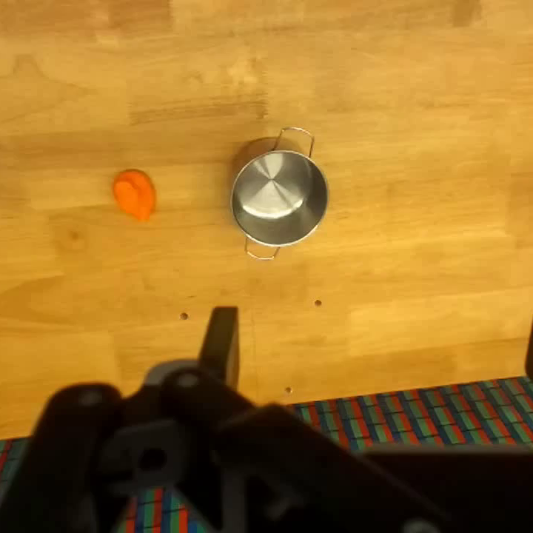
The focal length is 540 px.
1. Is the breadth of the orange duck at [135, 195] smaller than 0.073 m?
yep
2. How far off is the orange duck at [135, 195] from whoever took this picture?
around 52.2 cm
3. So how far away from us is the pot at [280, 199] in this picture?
around 58.1 cm
